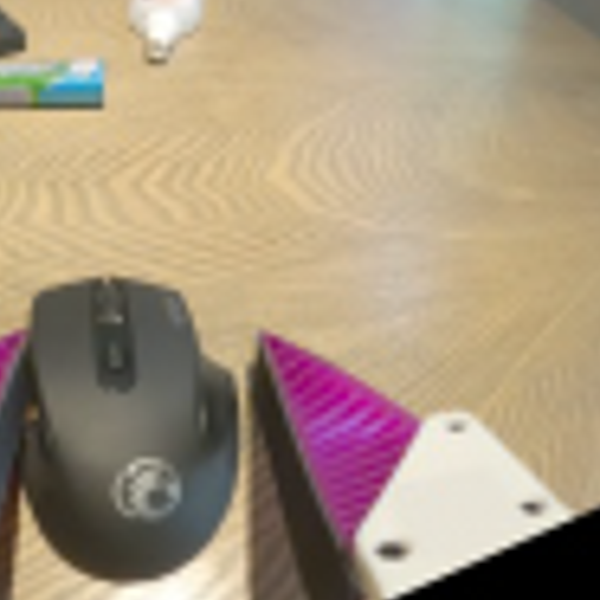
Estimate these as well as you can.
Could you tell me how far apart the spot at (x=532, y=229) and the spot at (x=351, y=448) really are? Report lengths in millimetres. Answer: About 247 mm
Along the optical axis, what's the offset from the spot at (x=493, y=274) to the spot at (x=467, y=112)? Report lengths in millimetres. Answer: About 107 mm
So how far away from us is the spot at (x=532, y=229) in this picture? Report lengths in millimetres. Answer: About 316 mm
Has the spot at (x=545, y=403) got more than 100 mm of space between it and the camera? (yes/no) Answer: Yes
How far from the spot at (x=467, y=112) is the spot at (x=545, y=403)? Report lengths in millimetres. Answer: About 240 mm
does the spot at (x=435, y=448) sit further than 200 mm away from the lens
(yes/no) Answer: No
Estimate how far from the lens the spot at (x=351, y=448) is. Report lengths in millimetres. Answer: About 114 mm
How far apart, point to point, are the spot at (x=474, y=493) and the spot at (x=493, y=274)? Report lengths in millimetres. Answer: About 206 mm
